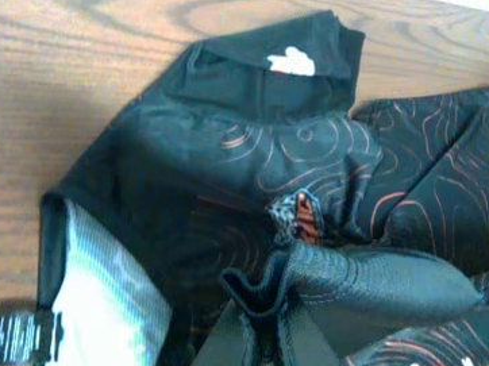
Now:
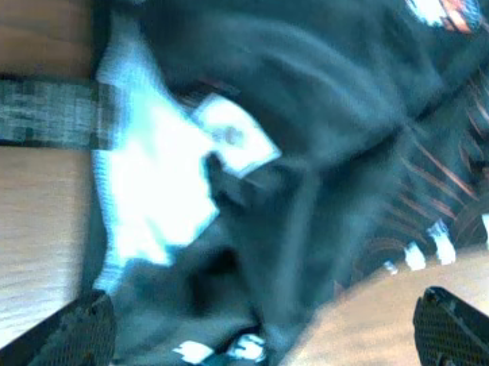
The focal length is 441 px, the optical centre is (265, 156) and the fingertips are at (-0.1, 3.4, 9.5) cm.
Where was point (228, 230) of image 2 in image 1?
out of view
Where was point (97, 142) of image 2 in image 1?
[42, 356]
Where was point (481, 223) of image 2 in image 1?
out of view
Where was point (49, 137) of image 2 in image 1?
[4, 357]
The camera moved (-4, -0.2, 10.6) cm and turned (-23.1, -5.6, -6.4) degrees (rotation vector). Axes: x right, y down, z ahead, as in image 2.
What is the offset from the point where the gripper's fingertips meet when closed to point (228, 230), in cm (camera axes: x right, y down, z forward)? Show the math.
Same point in image 1: out of view, so can't triangulate
Depth by eye ~ 21.0 cm
Right of the camera = (x - centre x) * depth / focal length = (228 - 265) * 21.0 / 441 = -1.8 cm
Down from the camera = (y - centre y) * depth / focal length = (230 - 156) * 21.0 / 441 = 3.5 cm
From the fingertips = (right, down, depth) - fingertips = (-1.8, 3.5, 21.0) - (-0.1, 3.4, 9.5) = (-1.7, 0.1, 11.5) cm
Between the fingers? no
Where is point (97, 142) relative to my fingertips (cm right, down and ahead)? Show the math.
Same point in image 1: (42, 356)
Lens distortion: small
With the camera's turn undone = (42, 356) rotated by (23.1, 5.6, 6.4) degrees = (100, 142)
Shift in x = 100 - 97 = 3 px, too small to triangulate
Depth by eye ~ 19.1 cm
Right of the camera = (x - centre x) * depth / focal length = (97 - 265) * 19.1 / 441 = -7.3 cm
Down from the camera = (y - centre y) * depth / focal length = (142 - 156) * 19.1 / 441 = -0.6 cm
From the fingertips = (right, down, depth) - fingertips = (-7.3, -0.6, 19.1) - (-0.1, 3.4, 9.5) = (-7.2, -4.0, 9.6) cm
Between the fingers? no
